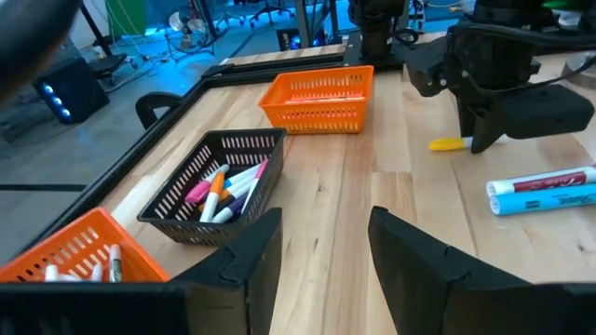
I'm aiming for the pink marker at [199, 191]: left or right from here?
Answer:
left
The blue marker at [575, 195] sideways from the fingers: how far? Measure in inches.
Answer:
right: 9.0 inches
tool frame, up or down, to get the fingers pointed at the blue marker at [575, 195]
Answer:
down
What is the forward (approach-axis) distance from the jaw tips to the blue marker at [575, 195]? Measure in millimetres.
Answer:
141 millimetres
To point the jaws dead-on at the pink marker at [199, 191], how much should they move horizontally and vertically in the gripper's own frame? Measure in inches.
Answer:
left: 4.9 inches, down: 3.3 inches
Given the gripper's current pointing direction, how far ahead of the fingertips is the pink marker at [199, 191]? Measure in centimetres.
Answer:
21.8 centimetres
